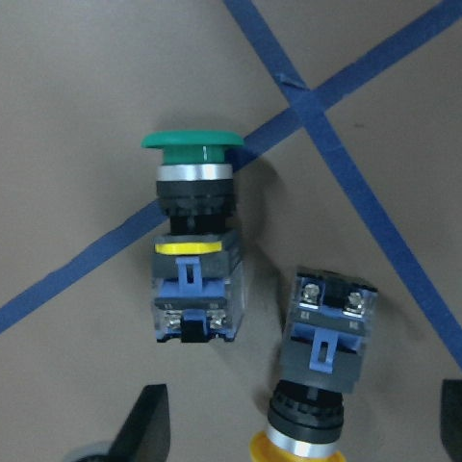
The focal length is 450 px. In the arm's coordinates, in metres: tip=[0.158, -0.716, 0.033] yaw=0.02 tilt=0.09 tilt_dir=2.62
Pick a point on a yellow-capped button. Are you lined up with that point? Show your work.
Yellow-capped button: at (319, 376)
Going straight down, the gripper lands at: (301, 388)
Gap right in the image: about 0.006 m
Gap up in the image: about 0.006 m
Image right, in the arm's axes = (cos(yaw), sin(yaw)) = (cos(0.02), sin(0.02)) = (1.000, 0.020)
Image up, in the arm's axes = (-sin(yaw), cos(yaw)) = (-0.020, 1.000)
Move = gap right * image right + gap up * image up = 0.006 * (1.000, 0.020) + 0.006 * (-0.020, 1.000) = (0.006, 0.006) m
New position = tip + move = (0.158, -0.716) + (0.006, 0.006) = (0.164, -0.710) m
Distance to move = sqrt(0.006^2 + 0.006^2) = 0.008 m
Lined up (within 0.02 m)? 0.008 < 0.02, so yes
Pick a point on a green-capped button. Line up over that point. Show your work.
Green-capped button: at (194, 249)
Going straight down, the gripper lands at: (301, 388)
Gap right in the image: about -0.037 m
Gap up in the image: about 0.052 m
Image right, in the arm's axes = (cos(yaw), sin(yaw)) = (cos(0.02), sin(0.02)) = (1.000, 0.020)
Image up, in the arm's axes = (-sin(yaw), cos(yaw)) = (-0.020, 1.000)
Move = gap right * image right + gap up * image up = -0.037 * (1.000, 0.020) + 0.052 * (-0.020, 1.000) = (-0.038, 0.051) m
New position = tip + move = (0.158, -0.716) + (-0.038, 0.051) = (0.120, -0.665) m
Distance to move = sqrt((-0.038)^2 + 0.051^2) = 0.064 m
Already lined up (within 0.02 m)? 0.064 >= 0.02, so no
